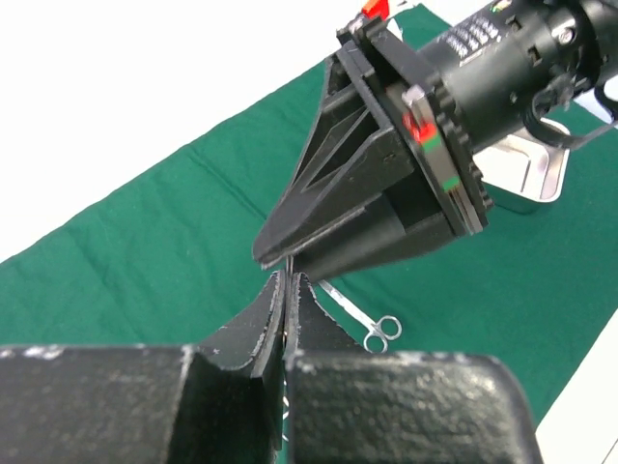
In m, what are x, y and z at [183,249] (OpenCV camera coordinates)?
(-0.164, 0.018, 0.507)

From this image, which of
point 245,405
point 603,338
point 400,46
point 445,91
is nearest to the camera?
point 245,405

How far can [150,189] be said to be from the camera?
55.1cm

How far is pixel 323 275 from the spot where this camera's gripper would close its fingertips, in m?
0.033

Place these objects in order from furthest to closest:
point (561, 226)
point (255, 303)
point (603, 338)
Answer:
point (561, 226) > point (603, 338) > point (255, 303)

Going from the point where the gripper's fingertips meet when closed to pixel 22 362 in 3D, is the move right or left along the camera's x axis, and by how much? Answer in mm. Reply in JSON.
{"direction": "left", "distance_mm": 19}

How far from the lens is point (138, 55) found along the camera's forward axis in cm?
68.1

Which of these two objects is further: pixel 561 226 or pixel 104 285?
pixel 561 226

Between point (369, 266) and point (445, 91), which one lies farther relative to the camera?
point (369, 266)

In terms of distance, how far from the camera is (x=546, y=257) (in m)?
0.509

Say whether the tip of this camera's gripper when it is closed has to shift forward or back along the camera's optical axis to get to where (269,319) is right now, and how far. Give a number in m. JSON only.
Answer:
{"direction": "back", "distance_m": 0.055}

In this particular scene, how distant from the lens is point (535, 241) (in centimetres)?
52.1

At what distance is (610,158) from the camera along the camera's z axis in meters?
0.595

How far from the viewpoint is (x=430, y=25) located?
30.05 inches

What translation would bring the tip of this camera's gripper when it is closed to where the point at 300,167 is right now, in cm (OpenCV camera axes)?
(0.2, -5.1, 3.8)

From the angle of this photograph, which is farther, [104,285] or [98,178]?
[98,178]

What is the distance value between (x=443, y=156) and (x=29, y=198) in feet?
1.972

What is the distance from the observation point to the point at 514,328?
1.519 ft

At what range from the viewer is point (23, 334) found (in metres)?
0.451

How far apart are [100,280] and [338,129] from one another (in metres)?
0.423

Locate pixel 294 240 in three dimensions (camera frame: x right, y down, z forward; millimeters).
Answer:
(-6, 2, 164)

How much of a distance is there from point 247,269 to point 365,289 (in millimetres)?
154

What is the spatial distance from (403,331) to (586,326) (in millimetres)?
231

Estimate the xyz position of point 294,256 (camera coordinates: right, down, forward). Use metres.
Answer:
(-0.006, 0.009, 0.176)

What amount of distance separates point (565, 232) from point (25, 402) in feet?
2.067

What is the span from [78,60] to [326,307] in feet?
2.047

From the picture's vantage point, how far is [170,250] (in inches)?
19.95
